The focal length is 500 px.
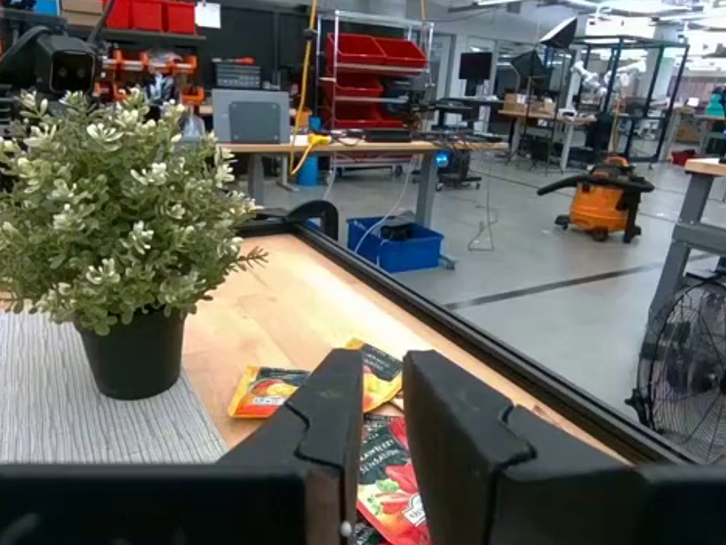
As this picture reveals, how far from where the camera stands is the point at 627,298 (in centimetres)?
314.8

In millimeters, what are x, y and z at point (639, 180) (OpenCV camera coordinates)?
(2274, -755, 4276)

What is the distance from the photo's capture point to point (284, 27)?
2997mm

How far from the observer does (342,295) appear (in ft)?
1.935

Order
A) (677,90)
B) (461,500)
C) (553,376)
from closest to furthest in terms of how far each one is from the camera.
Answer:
1. (461,500)
2. (553,376)
3. (677,90)

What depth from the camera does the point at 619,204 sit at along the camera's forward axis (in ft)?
14.304

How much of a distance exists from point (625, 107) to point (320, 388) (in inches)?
234.66

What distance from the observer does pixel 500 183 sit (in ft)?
18.191

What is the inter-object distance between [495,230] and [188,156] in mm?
4181

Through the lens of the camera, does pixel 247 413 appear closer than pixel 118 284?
No

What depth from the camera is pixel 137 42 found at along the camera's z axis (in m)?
2.167

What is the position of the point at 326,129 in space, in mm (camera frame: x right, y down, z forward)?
(-227, -870, 3069)

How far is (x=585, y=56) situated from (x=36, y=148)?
19.283 ft

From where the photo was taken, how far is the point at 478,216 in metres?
4.711

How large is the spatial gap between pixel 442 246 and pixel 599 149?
2.587 metres

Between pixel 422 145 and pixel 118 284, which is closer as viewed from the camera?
pixel 118 284

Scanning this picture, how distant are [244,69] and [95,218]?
2739 mm

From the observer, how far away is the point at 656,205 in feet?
16.720

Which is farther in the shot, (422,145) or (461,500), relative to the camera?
(422,145)

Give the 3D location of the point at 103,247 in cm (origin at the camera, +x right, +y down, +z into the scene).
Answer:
(-15.5, -1.5, 28.9)

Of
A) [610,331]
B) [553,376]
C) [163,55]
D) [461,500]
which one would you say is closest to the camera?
[461,500]

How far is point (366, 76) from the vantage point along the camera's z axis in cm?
318.0

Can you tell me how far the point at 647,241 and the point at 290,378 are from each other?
471.0cm
